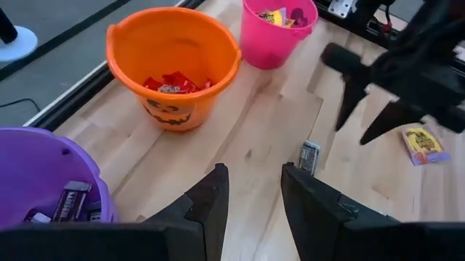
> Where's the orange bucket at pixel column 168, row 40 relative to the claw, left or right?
Left.
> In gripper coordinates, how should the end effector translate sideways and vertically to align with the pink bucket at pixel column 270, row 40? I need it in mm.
Right: 54 mm, up: 67 mm.
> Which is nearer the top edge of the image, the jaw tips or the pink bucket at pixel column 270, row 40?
The pink bucket at pixel column 270, row 40.
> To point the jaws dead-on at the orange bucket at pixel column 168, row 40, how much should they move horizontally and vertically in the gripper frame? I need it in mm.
Left: 114 mm, up: 67 mm.
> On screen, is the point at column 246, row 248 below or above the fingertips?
Below.
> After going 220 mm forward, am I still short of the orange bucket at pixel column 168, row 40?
Yes.
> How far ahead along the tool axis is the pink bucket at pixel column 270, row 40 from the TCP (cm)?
36.1 cm.
